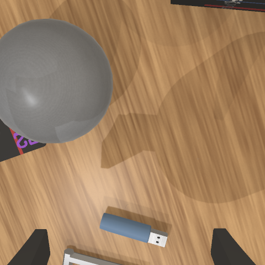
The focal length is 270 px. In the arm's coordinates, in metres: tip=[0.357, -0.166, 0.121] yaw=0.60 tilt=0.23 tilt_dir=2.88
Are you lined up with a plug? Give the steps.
Plug: at (133, 229)
Going straight down, the gripper lands at: (140, 196)
Error right in the picture ≈ -0.005 m
Error up in the picture ≈ -0.020 m
Picture right, in the arm's axes = (cos(yaw), sin(yaw)) = (cos(0.60), sin(0.60)) = (0.825, 0.565)
Picture up, in the arm's axes = (-sin(yaw), cos(yaw)) = (-0.565, 0.825)
Move = error right × picture right + error up × picture up = -0.005 × (0.825, 0.565) + (-0.020) × (-0.565, 0.825) = (0.007, -0.019) m
New position = tip + move = (0.357, -0.166) + (0.007, -0.019) = (0.364, -0.185) m
Length of the move = √(0.007² + (-0.019)²) = 0.02025 m
Lined up (within 0.02 m)? 0.02025 ≥ 0.02, so no
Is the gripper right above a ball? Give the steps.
Ball: at (49, 80)
Going straight down, the gripper lands at: (140, 196)
Error right in the picture ≈ -0.034 m
Error up in the picture ≈ 0.079 m
Picture right, in the arm's axes = (cos(yaw), sin(yaw)) = (cos(0.60), sin(0.60)) = (0.825, 0.565)
Picture up, in the arm's axes = (-sin(yaw), cos(yaw)) = (-0.565, 0.825)
Move = error right × picture right + error up × picture up = -0.034 × (0.825, 0.565) + 0.079 × (-0.565, 0.825) = (-0.073, 0.046) m
New position = tip + move = (0.357, -0.166) + (-0.073, 0.046) = (0.284, -0.120) m
Length of the move = √((-0.073)² + 0.046²) = 0.086 m
Lined up (within 0.02 m)? 0.086 ≥ 0.02, so no
